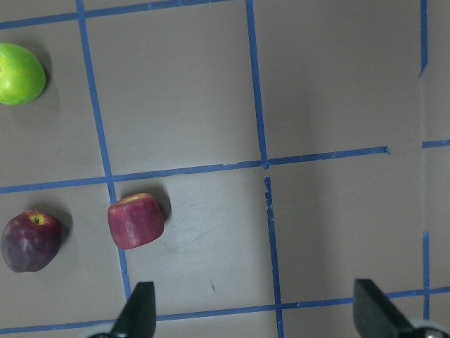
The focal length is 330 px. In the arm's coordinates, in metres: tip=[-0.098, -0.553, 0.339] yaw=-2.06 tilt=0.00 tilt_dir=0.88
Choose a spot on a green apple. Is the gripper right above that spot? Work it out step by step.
Green apple: at (22, 74)
Spot straight below the gripper: (237, 183)
Error right in the image ≈ -0.280 m
Error up in the image ≈ 0.157 m
Image right, in the arm's axes = (cos(yaw), sin(yaw)) = (cos(-2.06), sin(-2.06)) = (-0.470, -0.883)
Image up, in the arm's axes = (-sin(yaw), cos(yaw)) = (0.883, -0.470)
Move = error right × image right + error up × image up = -0.280 × (-0.470, -0.883) + 0.157 × (0.883, -0.470) = (0.270, 0.173) m
New position = tip + move = (-0.098, -0.553) + (0.270, 0.173) = (0.172, -0.380) m
Distance to move = √(0.270² + 0.173²) = 0.321 m
Lined up (within 0.02 m)? 0.321 ≥ 0.02, so no
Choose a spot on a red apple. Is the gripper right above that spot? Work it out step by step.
Red apple: at (135, 217)
Spot straight below the gripper: (237, 183)
Error right in the image ≈ -0.140 m
Error up in the image ≈ -0.036 m
Image right, in the arm's axes = (cos(yaw), sin(yaw)) = (cos(-2.06), sin(-2.06)) = (-0.470, -0.883)
Image up, in the arm's axes = (-sin(yaw), cos(yaw)) = (0.883, -0.470)
Move = error right × image right + error up × image up = -0.140 × (-0.470, -0.883) + (-0.036) × (0.883, -0.470) = (0.034, 0.141) m
New position = tip + move = (-0.098, -0.553) + (0.034, 0.141) = (-0.064, -0.412) m
Distance to move = √(0.034² + 0.141²) = 0.145 m
Lined up (within 0.02 m)? 0.145 ≥ 0.02, so no
